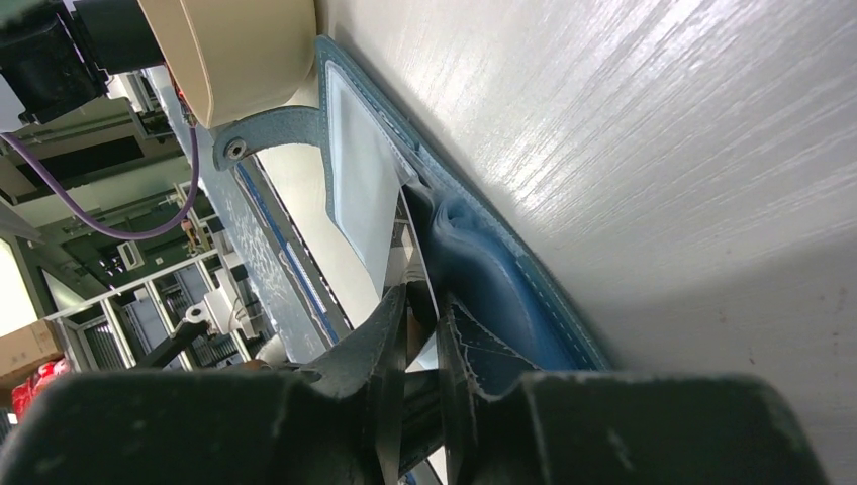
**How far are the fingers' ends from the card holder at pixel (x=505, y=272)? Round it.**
0.05 m.

